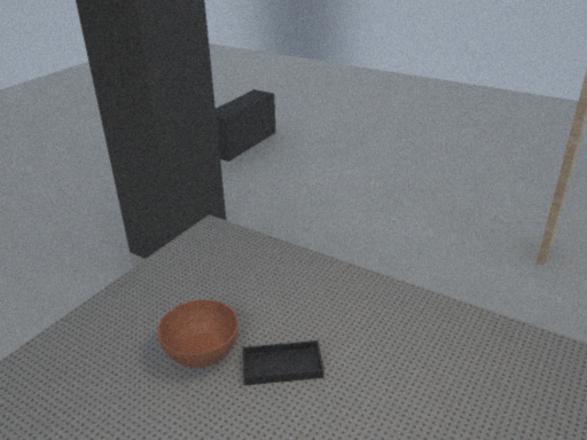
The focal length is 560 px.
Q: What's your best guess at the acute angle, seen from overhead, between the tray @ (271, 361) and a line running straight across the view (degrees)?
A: 6
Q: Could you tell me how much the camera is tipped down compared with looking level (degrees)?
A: 32
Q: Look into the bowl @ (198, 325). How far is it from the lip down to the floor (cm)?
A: 5.6
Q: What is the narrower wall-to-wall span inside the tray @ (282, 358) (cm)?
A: 6.3
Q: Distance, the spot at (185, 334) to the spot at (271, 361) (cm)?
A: 16.9
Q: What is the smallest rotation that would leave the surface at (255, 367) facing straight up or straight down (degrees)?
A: 0
